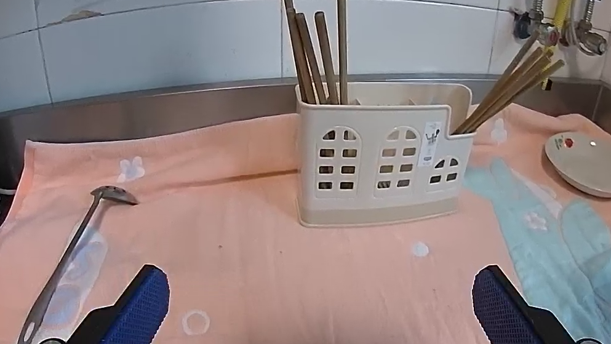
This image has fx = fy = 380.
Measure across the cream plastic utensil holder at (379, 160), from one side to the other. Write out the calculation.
Actual size ≈ 15.5 cm
Edges: (385, 82), (386, 223)
Size in the image = √((386 - 385)² + (223 - 82)²) = 141 px
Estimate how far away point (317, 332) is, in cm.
29.3
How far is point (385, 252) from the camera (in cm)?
38.0
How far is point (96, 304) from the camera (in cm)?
28.4
